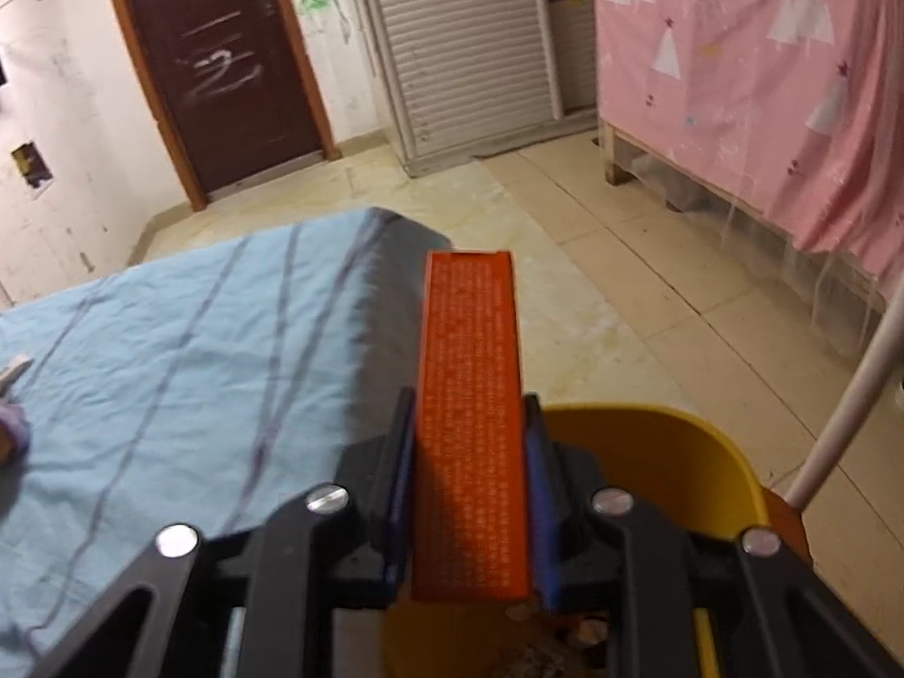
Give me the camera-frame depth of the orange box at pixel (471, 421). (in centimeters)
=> 10.1 cm.
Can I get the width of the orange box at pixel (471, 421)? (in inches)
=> 0.9 in.
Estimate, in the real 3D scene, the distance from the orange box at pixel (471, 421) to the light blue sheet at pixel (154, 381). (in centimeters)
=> 21.9 cm.
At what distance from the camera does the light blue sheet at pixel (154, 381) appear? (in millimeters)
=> 232 mm.
